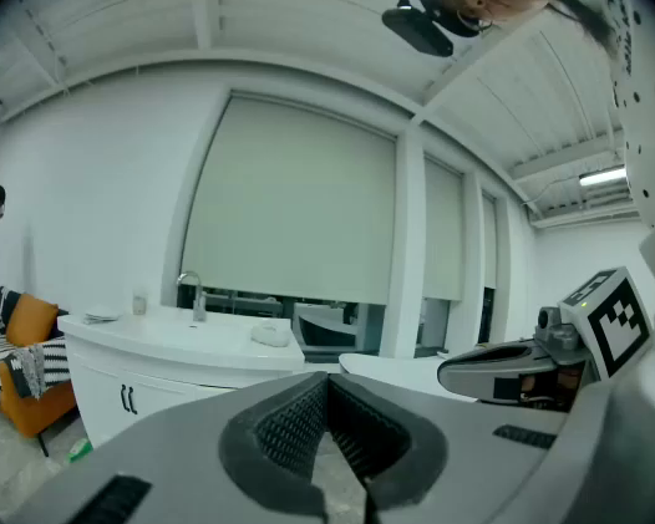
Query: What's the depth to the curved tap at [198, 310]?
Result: 80.6 cm
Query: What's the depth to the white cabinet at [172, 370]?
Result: 45.5 cm
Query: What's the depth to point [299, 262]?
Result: 126.3 cm
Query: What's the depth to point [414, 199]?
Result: 143.7 cm
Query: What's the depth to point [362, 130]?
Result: 153.6 cm
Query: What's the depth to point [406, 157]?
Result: 148.6 cm
